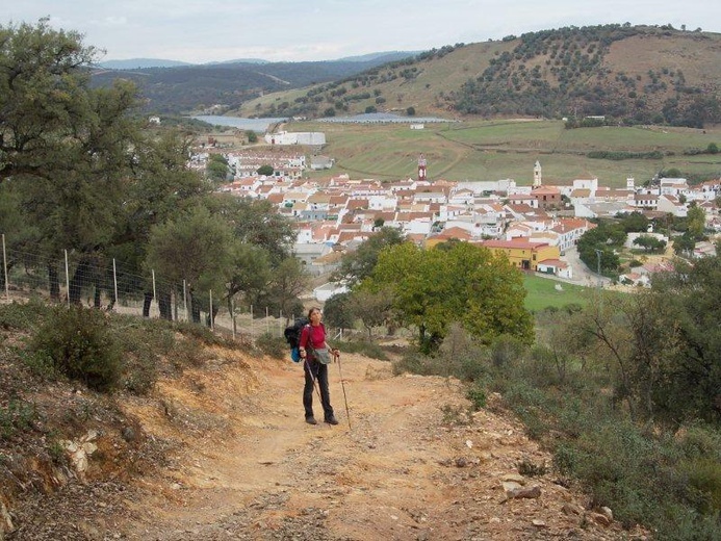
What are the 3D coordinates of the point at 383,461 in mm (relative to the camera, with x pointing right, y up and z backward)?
(218, -1818, -7816)

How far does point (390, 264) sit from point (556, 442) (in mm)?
20813

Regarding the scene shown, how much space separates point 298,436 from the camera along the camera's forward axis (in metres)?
8.96

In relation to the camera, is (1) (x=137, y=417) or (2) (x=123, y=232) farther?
(2) (x=123, y=232)

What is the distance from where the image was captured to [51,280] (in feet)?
59.5

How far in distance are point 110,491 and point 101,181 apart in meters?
13.4

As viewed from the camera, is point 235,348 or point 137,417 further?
point 235,348

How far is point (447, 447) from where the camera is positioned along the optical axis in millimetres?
8305

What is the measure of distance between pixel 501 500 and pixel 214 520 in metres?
2.38

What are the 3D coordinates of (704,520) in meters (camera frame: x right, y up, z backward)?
(2.69, -1.95, -6.41)

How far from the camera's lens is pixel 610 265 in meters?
65.8

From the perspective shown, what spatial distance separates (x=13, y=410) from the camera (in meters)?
6.26

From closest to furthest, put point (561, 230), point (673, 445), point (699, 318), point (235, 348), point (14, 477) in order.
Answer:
point (14, 477) < point (673, 445) < point (235, 348) < point (699, 318) < point (561, 230)

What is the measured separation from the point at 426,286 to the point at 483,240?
1946 inches

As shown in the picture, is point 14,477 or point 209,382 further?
point 209,382

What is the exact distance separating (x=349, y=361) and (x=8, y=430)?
12.2 metres

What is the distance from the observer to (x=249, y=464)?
779 cm

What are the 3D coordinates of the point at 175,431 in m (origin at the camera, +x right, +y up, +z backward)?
(-1.80, -1.56, -7.96)

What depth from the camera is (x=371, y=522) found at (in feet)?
20.4

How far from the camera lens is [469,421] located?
29.7 feet

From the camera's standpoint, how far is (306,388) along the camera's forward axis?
9578 millimetres

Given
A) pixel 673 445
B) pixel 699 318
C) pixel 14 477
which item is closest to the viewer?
pixel 14 477

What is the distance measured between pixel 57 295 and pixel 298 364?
5.21 meters
